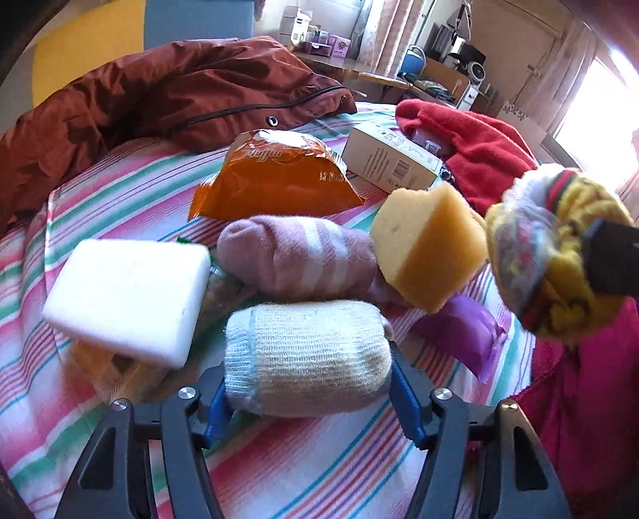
Check whether the distance from the camera to the spot at <228, 366> is below 7.2 in. Return a boolean. Answer: True
How far does the spot at <162, 351> lie from the point of view of this shot? A rough figure will do. Answer: 3 in
Quick one: depth of the spot at <342, 155>? A rough figure will do. Answer: 9 in
What's the depth of the spot at <390, 139> in this frame? A rough figure will do. Answer: 8 in
Where along the depth axis is the spot at <302, 67>, counting from the camera? A rough figure will do. Answer: 10 in
ok so the spot at <202, 214> and the spot at <346, 450>, which one is further away from the camera in this shot Answer: The spot at <202, 214>
